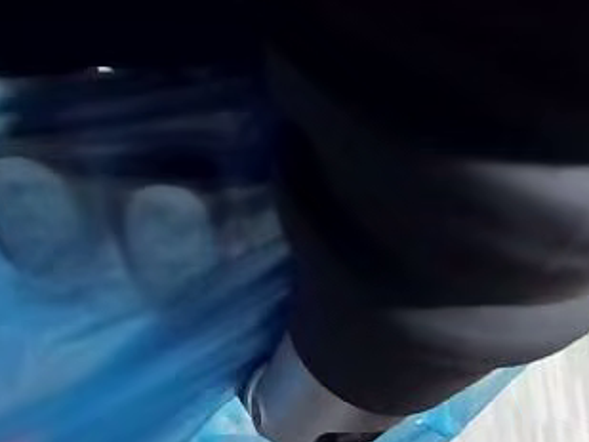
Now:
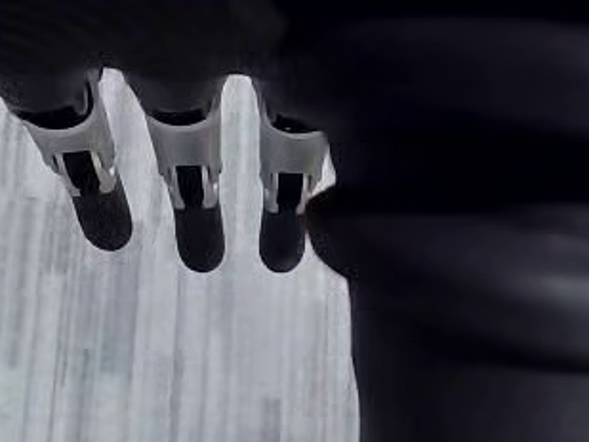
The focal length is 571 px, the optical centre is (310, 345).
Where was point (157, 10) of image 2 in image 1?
on the gripper
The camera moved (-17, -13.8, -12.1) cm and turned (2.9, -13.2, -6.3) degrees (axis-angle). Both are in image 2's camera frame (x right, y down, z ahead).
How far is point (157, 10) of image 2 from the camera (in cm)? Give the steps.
Match in image 1: it moves with the camera, so can't triangulate
Depth ≈ 6.4 cm
